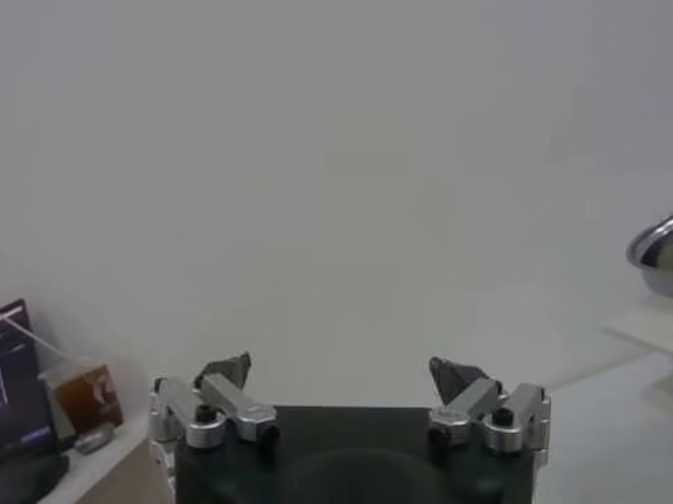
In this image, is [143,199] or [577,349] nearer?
[577,349]

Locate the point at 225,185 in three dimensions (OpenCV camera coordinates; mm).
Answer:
(-172, -102, 693)

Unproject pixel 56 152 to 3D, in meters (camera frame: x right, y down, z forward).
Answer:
(-0.460, -0.163, 0.724)

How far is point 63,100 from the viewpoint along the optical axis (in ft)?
2.345

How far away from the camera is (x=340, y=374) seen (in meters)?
0.698

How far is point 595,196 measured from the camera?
24.86 inches

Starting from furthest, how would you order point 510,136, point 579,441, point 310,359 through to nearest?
point 310,359
point 510,136
point 579,441

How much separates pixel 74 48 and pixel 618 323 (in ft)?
2.687

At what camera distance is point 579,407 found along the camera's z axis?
0.586 metres

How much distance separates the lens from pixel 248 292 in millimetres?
705

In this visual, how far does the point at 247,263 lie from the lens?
70.0 cm

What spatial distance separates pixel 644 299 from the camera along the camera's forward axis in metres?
0.323

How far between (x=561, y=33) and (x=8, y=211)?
90.1 cm

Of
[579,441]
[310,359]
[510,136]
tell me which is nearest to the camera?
[579,441]

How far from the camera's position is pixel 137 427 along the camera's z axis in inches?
25.70

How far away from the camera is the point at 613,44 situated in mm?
611

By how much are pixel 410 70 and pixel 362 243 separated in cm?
25.6

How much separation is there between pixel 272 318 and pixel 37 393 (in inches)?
16.08

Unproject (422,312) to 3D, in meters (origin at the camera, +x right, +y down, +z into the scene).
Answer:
(0.128, 0.091, 0.675)

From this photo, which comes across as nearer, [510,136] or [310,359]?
[510,136]

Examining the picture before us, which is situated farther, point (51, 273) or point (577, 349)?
point (51, 273)

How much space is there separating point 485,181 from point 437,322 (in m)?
0.216

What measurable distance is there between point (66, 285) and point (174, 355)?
0.222 m
